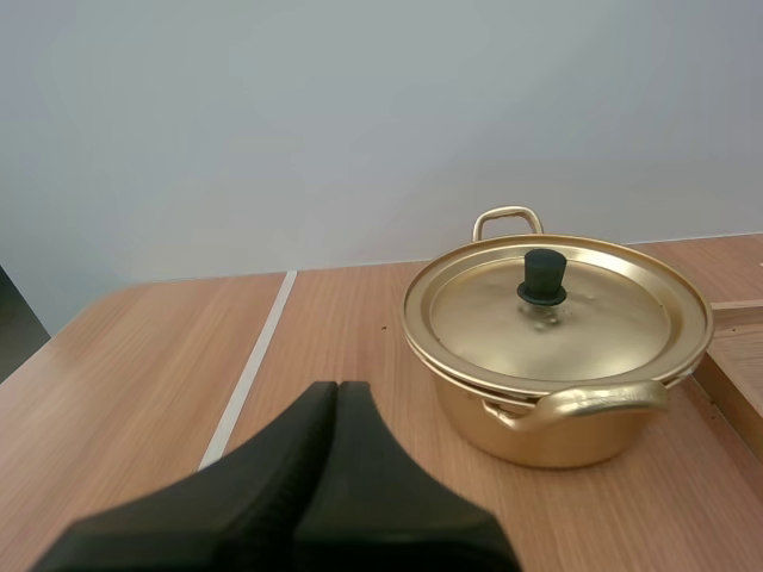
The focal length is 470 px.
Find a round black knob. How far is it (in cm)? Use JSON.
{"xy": [541, 288], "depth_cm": 26.2}
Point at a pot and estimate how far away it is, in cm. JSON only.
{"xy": [557, 339], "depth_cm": 24.0}
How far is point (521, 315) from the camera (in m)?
0.258
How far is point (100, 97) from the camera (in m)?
0.415
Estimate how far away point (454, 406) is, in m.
0.260
